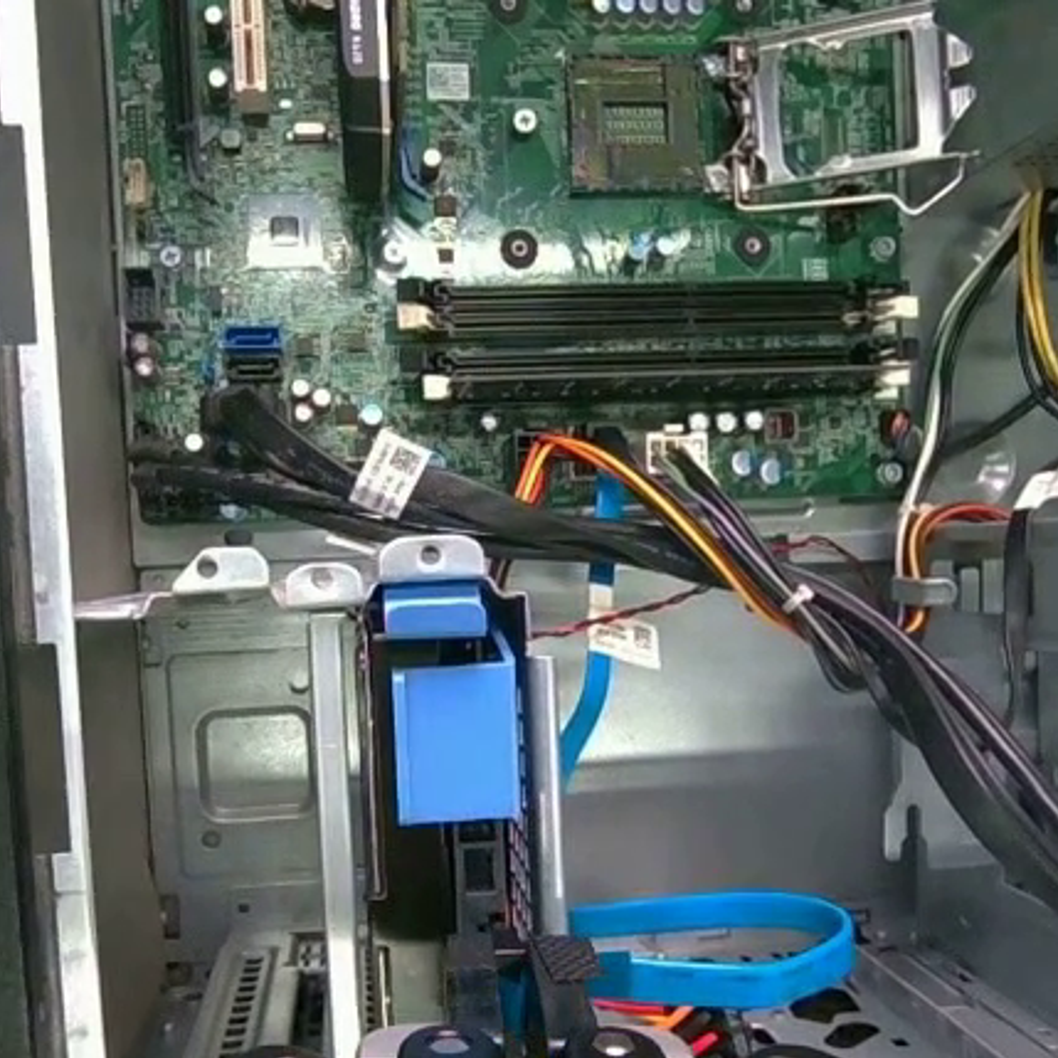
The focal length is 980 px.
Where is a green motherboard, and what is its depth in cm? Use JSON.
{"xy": [558, 134], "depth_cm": 30.2}
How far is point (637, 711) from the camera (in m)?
0.331
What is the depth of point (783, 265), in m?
0.311
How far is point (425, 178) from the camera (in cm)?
29.6
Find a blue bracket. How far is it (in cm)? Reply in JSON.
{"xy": [452, 713], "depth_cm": 16.4}
